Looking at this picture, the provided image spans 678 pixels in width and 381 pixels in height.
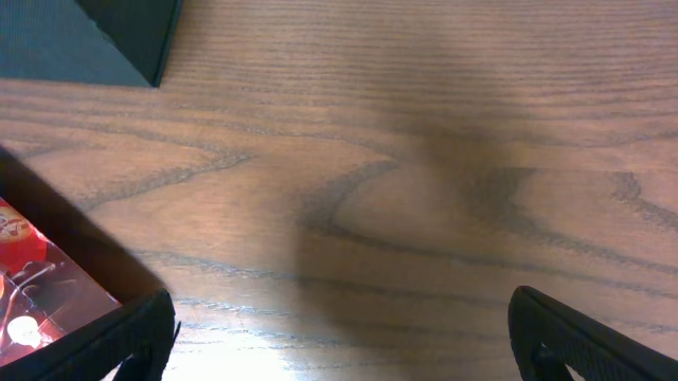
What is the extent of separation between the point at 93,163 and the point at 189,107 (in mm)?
62

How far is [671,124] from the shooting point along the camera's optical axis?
201mm

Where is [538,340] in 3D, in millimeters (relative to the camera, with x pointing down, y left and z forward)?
(36, -48, 80)

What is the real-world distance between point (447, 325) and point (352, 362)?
0.166 feet

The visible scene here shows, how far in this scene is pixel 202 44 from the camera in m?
0.216

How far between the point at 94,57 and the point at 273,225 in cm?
12.9

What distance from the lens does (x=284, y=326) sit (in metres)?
0.170

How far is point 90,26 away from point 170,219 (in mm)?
98

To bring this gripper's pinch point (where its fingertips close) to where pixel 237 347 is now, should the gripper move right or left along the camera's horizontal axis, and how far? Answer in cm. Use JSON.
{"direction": "left", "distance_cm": 4.8}

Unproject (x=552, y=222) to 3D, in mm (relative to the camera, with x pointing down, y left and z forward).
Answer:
(18, -117, 185)

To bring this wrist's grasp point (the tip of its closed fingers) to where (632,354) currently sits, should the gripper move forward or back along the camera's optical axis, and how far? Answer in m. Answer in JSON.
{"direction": "back", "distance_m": 0.037}

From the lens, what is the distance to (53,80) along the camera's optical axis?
208 mm

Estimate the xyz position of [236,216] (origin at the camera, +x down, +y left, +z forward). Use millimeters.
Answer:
(15, 53, 186)

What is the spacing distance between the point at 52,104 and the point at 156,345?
0.634ft

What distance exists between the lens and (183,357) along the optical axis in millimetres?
166

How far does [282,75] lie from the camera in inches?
8.28

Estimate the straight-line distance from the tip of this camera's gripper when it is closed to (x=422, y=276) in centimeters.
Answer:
9.4

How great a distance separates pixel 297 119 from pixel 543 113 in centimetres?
14.6

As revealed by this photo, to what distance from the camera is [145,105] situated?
8.04 inches

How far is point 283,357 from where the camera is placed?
0.166 metres

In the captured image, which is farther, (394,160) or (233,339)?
(394,160)

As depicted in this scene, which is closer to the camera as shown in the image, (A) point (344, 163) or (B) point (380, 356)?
(B) point (380, 356)

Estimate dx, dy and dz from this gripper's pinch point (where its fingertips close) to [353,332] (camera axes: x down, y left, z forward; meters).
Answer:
(0.036, -0.009, 0.075)

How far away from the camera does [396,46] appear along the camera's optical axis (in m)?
0.216

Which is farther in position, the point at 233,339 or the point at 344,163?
the point at 344,163
